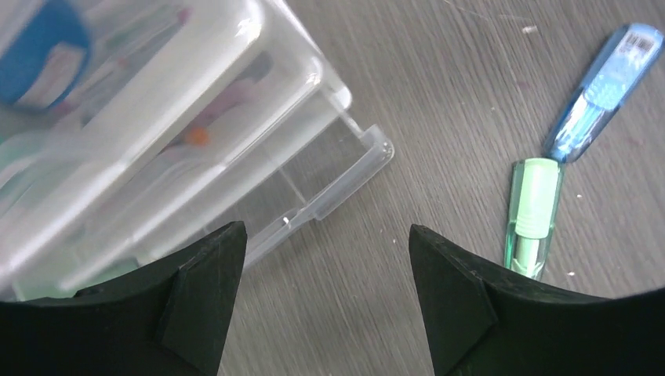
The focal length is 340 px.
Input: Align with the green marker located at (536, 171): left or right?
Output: right
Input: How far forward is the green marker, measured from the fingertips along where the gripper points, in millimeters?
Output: about 57 mm
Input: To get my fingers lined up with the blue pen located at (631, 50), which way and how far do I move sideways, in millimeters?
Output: 173 mm to the right
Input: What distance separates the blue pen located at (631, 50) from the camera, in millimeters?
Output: about 191 mm
